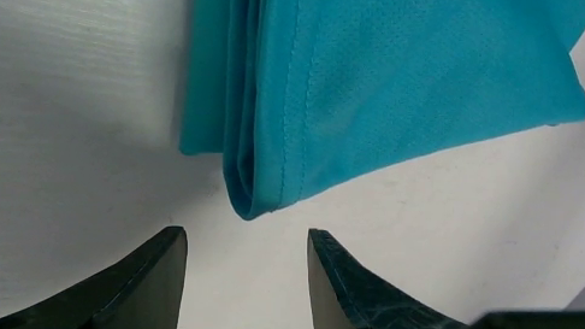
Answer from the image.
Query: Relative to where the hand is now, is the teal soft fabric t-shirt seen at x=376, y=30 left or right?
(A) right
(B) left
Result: (A) right
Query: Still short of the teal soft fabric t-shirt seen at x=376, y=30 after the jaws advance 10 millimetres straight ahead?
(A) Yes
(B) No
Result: (A) Yes
